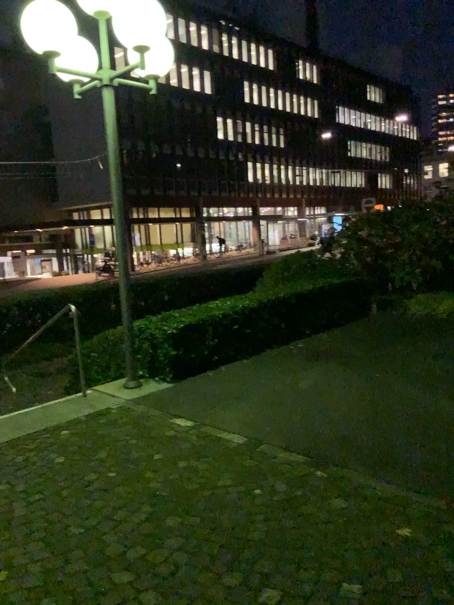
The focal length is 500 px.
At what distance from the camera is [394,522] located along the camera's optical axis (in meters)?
2.60

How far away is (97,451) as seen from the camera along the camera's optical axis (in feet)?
12.5

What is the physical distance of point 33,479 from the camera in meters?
3.41

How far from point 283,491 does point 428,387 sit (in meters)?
2.45

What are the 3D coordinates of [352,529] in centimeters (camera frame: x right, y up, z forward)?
(64, -119, 256)

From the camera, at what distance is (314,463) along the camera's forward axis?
11.1 feet

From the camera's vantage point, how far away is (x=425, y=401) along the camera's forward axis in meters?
4.45

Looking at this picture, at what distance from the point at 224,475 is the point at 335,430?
42.7 inches

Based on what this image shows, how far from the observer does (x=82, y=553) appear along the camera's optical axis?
2.54 metres

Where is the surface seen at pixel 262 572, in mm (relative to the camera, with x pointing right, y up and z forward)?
(166, -1254, 2291)

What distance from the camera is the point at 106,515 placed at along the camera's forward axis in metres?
2.88

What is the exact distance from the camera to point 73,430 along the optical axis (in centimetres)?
429

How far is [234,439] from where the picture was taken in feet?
12.7

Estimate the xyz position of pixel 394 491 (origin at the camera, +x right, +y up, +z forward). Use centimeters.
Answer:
(98, -113, 292)

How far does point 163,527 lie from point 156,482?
548 mm
